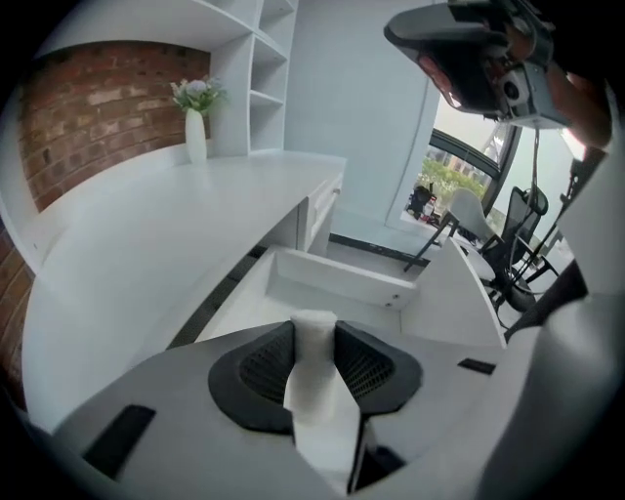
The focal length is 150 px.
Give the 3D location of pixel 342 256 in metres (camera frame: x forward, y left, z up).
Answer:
(1.253, -0.250, -0.069)

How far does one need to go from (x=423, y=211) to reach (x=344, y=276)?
3.387 feet

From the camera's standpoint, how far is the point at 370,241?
1177 millimetres

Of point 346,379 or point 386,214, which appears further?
point 386,214

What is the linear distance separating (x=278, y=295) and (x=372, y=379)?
9.50 inches

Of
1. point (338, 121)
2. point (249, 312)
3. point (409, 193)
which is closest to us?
point (249, 312)

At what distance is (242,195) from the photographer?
0.651 ft

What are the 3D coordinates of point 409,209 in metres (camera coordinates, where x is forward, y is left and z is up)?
(1.056, -0.784, 0.317)

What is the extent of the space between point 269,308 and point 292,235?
0.14 meters

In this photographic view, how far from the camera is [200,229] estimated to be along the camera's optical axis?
0.13 meters

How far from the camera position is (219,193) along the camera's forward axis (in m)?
0.20

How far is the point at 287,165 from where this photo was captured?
0.39 m

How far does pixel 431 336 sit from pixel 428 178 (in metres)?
1.34

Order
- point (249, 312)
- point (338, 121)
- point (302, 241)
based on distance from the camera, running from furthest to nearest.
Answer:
point (338, 121)
point (302, 241)
point (249, 312)

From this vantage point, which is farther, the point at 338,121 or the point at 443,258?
the point at 338,121

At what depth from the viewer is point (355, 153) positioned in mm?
838

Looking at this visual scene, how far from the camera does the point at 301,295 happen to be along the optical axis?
28.6 cm

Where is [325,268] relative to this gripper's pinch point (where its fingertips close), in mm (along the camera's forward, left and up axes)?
(150, -14, 18)

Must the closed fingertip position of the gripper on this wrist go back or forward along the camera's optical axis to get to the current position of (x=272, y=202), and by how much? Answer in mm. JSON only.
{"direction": "forward", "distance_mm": 82}

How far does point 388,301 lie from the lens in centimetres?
26.2

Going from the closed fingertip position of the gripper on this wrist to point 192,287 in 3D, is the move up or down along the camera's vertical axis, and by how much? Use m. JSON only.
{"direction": "up", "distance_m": 0.026}

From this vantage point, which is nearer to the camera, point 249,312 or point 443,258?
point 443,258

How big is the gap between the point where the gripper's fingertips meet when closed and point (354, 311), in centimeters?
18.8

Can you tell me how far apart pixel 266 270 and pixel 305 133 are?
1.02 m

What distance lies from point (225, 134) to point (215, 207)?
22.10 inches

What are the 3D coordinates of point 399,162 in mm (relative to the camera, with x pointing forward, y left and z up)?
(767, -540, 536)

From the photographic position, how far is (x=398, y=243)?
3.589 ft
